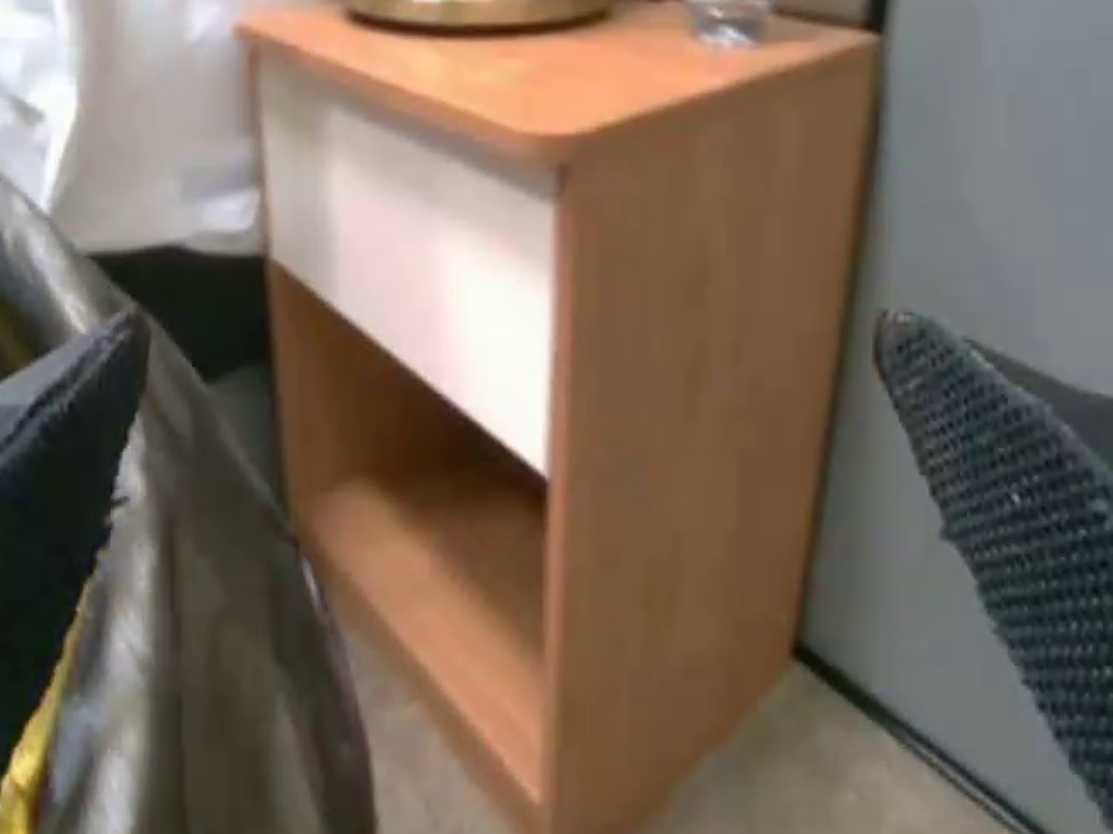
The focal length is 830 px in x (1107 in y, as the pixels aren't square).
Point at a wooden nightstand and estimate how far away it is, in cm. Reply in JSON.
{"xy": [564, 252], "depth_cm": 45.4}
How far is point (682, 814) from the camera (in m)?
0.665
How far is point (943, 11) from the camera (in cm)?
56.3
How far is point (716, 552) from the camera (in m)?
0.645
